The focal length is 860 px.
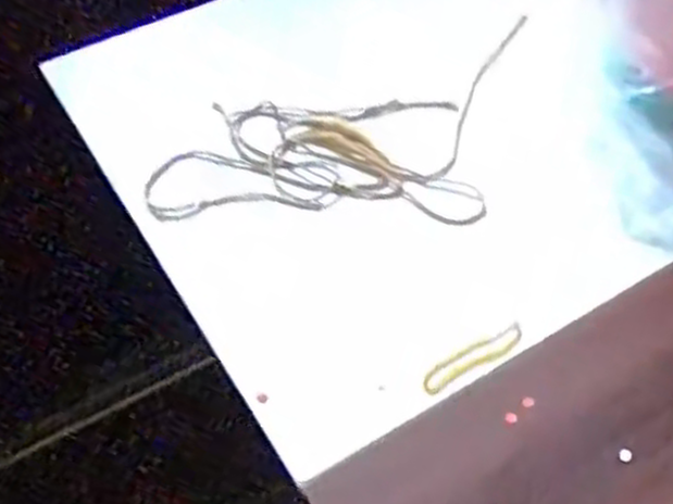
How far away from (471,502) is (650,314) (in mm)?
130

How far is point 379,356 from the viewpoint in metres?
0.397

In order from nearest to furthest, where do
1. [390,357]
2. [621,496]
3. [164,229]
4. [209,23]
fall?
[621,496] → [390,357] → [164,229] → [209,23]

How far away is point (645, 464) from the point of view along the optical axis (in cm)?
35.6

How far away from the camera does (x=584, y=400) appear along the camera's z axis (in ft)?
1.232

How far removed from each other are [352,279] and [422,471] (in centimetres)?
10.5

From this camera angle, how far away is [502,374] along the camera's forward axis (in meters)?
0.388

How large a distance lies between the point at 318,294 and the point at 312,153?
89 millimetres

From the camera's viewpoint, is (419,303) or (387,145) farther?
(387,145)

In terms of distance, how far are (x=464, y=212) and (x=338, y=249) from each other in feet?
0.222

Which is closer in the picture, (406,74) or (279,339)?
(279,339)

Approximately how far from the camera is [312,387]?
0.392 metres

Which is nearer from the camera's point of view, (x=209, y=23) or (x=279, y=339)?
(x=279, y=339)

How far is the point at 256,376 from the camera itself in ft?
1.300

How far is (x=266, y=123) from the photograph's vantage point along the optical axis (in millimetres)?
487

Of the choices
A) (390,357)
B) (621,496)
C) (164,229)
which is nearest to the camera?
(621,496)

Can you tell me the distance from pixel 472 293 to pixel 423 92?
0.672ft

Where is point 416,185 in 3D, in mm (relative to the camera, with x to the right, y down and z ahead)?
(43, -35, 453)

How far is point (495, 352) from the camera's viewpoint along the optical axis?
0.395 metres

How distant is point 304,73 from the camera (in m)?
0.546

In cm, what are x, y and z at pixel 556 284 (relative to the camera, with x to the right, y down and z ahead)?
(10.9, 1.5, 41.4)

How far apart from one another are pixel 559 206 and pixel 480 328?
87mm

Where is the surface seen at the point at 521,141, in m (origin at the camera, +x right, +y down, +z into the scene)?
(0.102, -0.061, 0.468)
